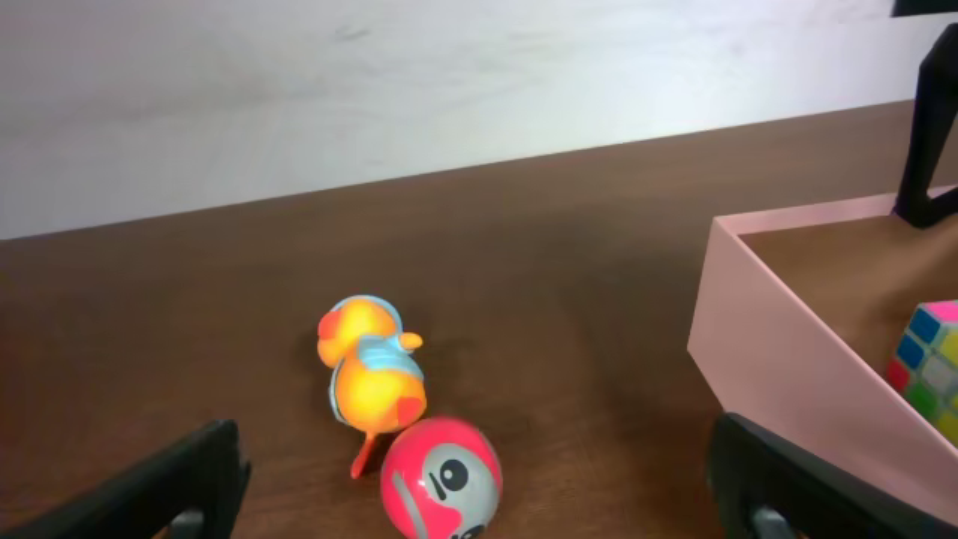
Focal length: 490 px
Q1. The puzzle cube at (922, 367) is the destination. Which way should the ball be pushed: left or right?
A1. Right.

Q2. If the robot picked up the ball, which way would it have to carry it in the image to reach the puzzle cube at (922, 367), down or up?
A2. Up.

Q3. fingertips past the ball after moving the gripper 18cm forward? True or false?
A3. True.

